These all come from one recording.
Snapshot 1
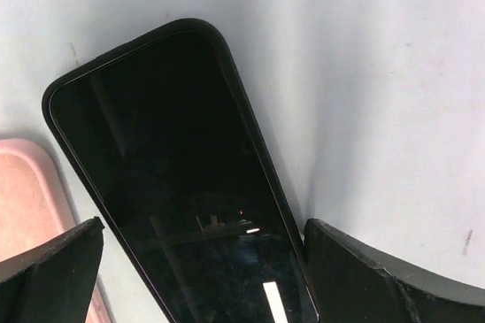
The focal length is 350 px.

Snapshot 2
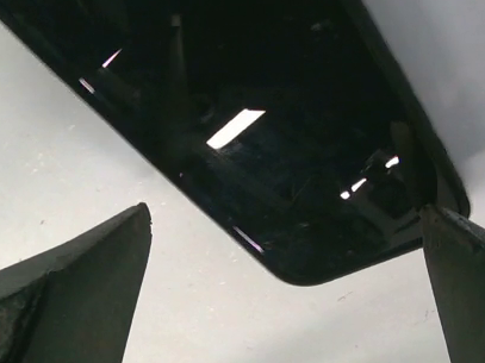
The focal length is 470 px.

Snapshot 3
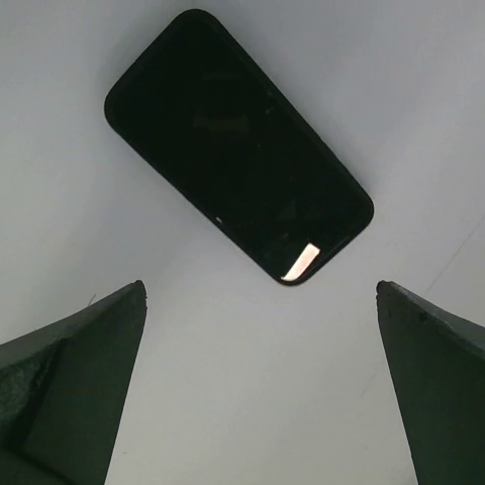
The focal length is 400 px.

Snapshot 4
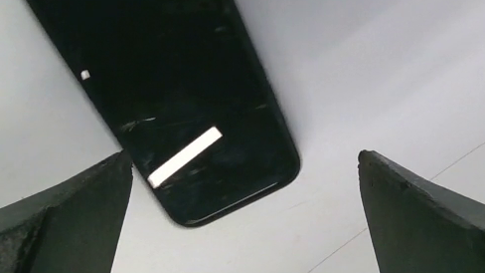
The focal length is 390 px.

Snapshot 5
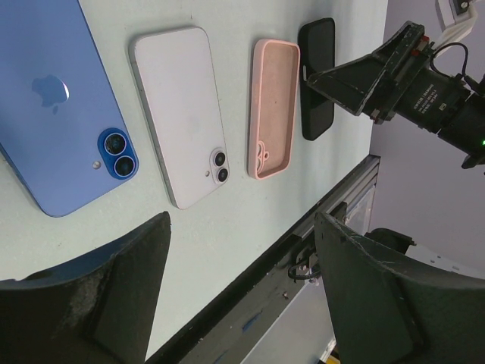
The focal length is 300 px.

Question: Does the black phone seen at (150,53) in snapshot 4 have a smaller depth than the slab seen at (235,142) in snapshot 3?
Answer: Yes.

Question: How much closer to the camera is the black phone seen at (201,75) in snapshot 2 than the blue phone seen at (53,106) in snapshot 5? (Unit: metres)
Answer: 0.04

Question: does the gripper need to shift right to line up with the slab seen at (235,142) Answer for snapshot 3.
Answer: No.

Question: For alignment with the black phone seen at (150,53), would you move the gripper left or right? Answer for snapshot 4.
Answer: left

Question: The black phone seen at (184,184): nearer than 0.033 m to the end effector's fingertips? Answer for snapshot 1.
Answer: Yes.

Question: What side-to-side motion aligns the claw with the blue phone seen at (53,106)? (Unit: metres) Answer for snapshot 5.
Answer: left by 0.11

